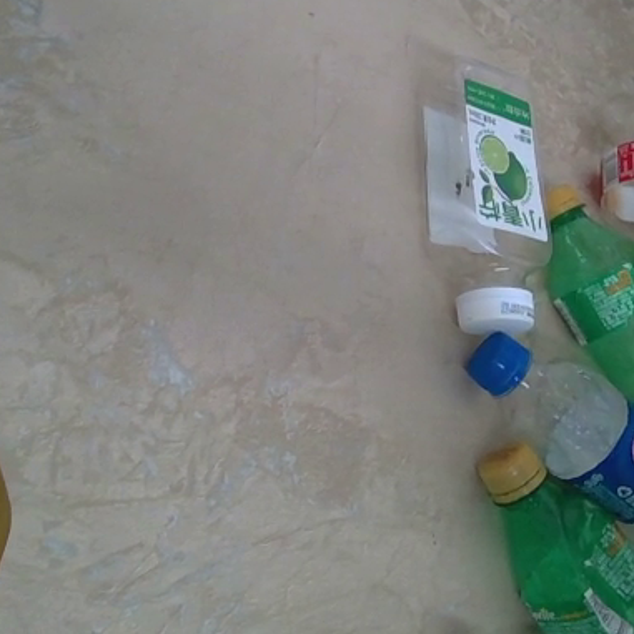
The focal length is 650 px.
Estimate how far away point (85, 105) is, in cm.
29.6
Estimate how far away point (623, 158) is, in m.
0.445
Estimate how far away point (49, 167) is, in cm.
27.9
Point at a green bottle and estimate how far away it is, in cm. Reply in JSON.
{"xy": [584, 586], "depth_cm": 30.3}
